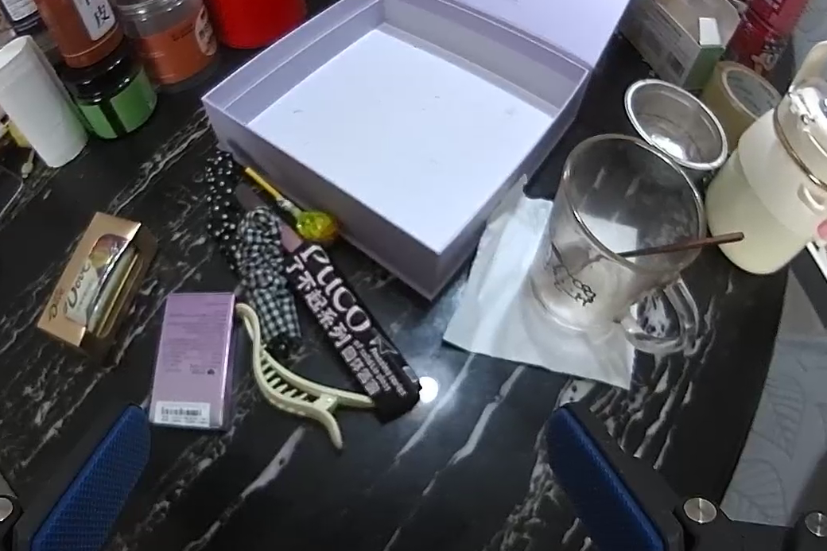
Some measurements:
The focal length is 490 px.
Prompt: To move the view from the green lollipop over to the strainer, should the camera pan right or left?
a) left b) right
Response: b

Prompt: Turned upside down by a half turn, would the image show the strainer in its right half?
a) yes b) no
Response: b

